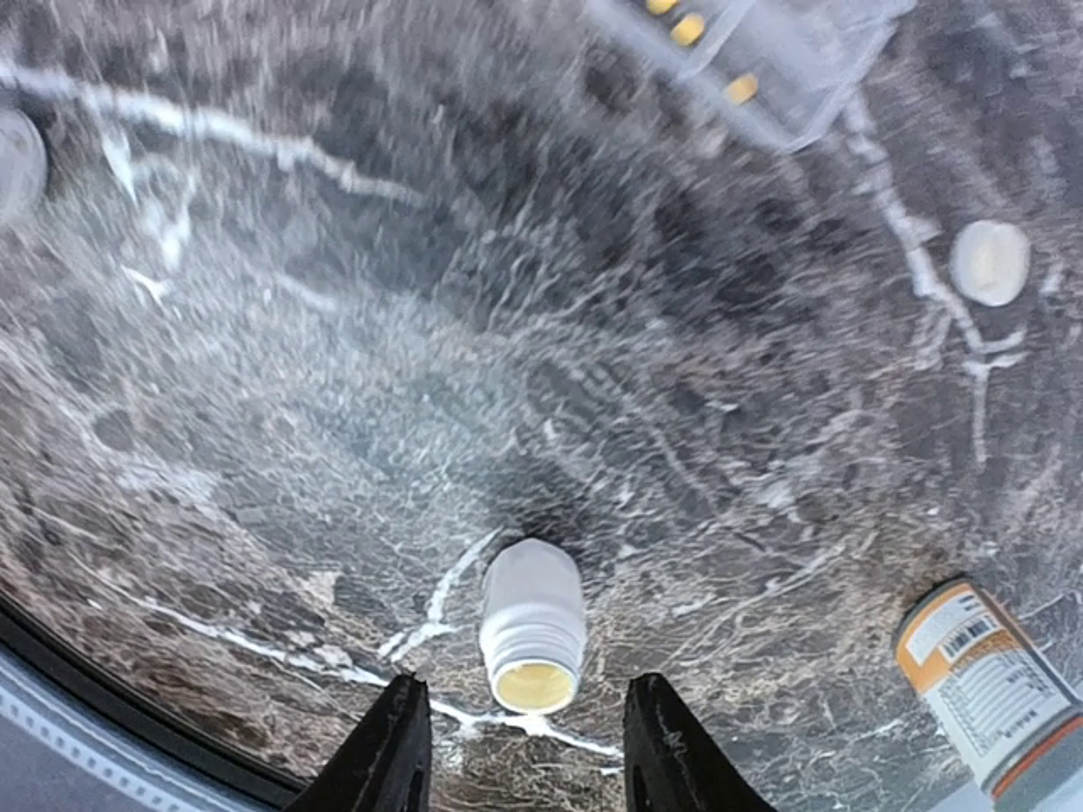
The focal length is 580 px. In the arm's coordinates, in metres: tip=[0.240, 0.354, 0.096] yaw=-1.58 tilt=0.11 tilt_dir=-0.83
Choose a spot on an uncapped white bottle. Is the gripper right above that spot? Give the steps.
Uncapped white bottle: at (533, 625)
Spot straight below the gripper: (506, 489)
Offset right in the picture ~ 0.004 m
Offset up in the picture ~ -0.020 m
Picture right, in the arm's axes = (cos(yaw), sin(yaw)) = (cos(-1.58), sin(-1.58)) = (-0.009, -1.000)
Picture up, in the arm's axes = (-sin(yaw), cos(yaw)) = (1.000, -0.009)
Move = offset right * picture right + offset up * picture up = 0.004 * (-0.009, -1.000) + (-0.020) * (1.000, -0.009) = (-0.020, -0.004) m
Goal = tip + move = (0.240, 0.354) + (-0.020, -0.004) = (0.220, 0.350) m
Distance to move = sqrt((-0.020)**2 + (-0.004)**2) = 0.02040 m
Lined up (within 0.02 m)? 0.02040 >= 0.02, so no
